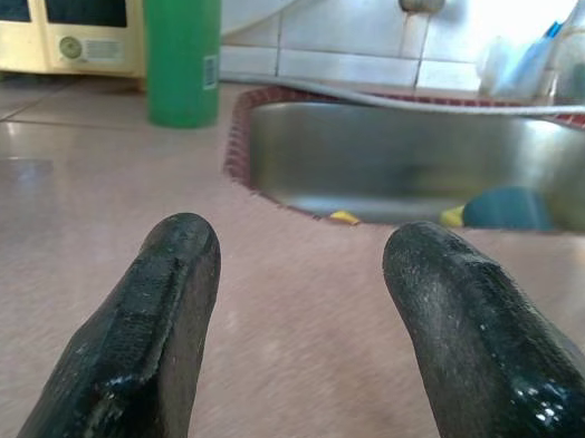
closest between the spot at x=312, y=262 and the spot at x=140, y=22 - the spot at x=312, y=262
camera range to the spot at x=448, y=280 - 80 mm
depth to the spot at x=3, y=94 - 389 mm
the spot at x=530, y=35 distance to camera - 531 mm
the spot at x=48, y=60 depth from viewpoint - 389 mm
